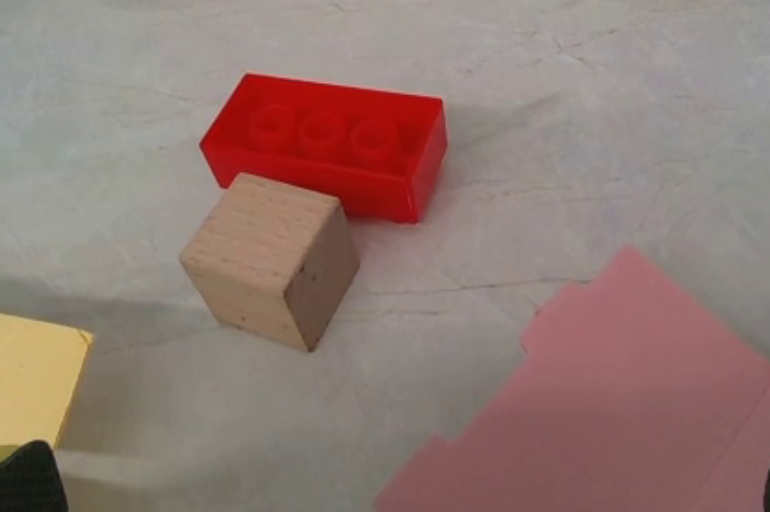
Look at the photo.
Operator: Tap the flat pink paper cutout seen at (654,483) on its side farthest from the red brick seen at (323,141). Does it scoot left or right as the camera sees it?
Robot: left
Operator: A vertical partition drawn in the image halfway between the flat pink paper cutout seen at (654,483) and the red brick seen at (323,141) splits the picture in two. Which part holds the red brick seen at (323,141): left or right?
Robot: left
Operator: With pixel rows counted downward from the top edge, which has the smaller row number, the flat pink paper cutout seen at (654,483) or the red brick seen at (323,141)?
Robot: the red brick
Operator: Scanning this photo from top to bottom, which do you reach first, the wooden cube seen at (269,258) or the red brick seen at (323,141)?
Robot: the red brick
